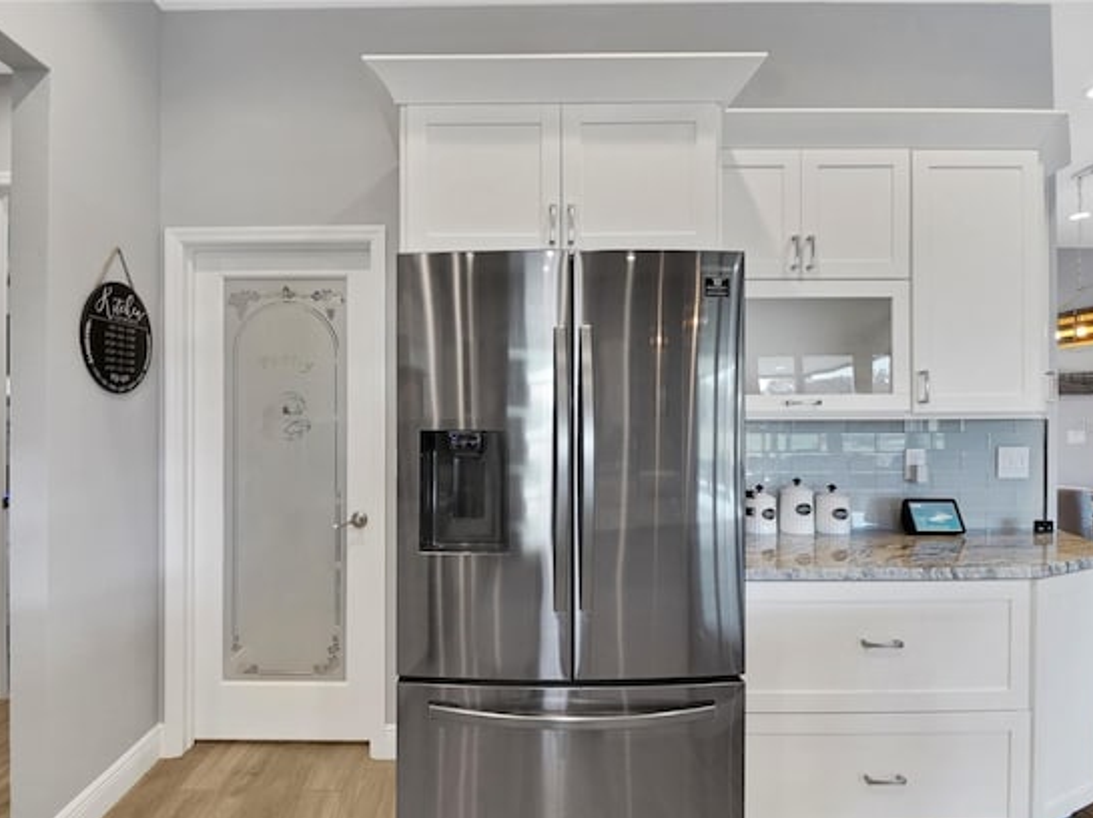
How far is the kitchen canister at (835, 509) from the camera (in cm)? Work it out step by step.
Edge pixels: (833, 483), (833, 536)
True size ≈ 20.0 cm
Size in the image = 536 - 483 = 53 px
Focal length ≈ 650 px
Distance = focal length * true size / size in the image = 650 * 20.0 / 53 = 245.3 cm
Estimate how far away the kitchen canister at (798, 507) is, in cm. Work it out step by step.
Edge pixels: (796, 477), (796, 536)
True size ≈ 22.4 cm
Size in the image = 536 - 477 = 59 px
Distance = focal length * true size / size in the image = 650 * 22.4 / 59 = 246.8 cm
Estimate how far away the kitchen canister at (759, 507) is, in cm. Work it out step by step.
Edge pixels: (760, 484), (760, 535)
True size ≈ 19.3 cm
Size in the image = 535 - 484 = 51 px
Distance = focal length * true size / size in the image = 650 * 19.3 / 51 = 246.0 cm
